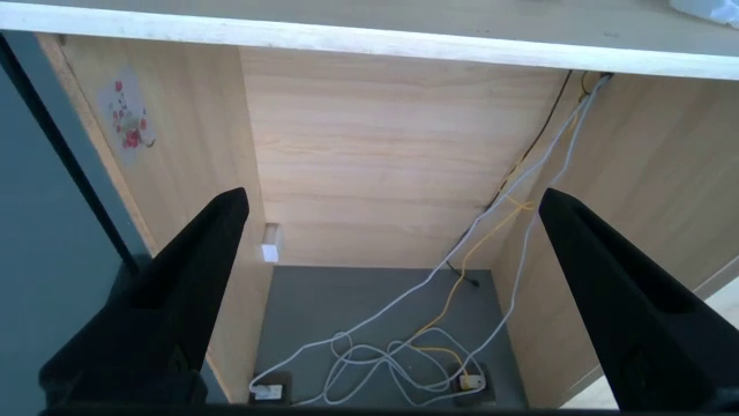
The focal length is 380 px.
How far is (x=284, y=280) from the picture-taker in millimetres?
1278

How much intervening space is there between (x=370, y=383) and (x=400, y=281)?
1.125ft

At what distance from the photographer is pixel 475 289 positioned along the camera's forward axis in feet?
4.296

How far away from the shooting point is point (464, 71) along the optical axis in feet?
2.782

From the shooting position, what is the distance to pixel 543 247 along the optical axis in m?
1.043

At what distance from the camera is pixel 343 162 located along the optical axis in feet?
3.302

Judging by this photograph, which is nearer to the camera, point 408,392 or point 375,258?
point 408,392

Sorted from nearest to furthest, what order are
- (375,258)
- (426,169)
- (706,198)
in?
(706,198) → (426,169) → (375,258)

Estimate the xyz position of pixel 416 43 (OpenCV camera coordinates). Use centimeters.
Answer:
(2.8, -10.7, 23.4)

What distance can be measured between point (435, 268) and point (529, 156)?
0.510 m

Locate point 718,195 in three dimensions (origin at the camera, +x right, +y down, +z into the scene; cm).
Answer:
(53.5, -3.5, 59.1)

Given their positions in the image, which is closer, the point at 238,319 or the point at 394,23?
the point at 394,23

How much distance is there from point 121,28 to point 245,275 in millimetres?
779

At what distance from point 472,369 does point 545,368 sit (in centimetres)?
20.9

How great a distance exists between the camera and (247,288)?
0.978 meters

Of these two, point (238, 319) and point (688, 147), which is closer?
point (688, 147)

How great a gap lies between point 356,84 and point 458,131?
0.930 ft

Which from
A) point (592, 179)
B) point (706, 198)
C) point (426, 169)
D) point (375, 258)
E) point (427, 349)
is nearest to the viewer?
point (706, 198)

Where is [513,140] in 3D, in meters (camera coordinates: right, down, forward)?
(0.366, -0.198, 0.979)

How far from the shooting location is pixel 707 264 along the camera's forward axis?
1.997ft

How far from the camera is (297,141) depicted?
0.950m

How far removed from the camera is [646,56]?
24.8 cm

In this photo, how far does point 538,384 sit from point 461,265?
1.419ft
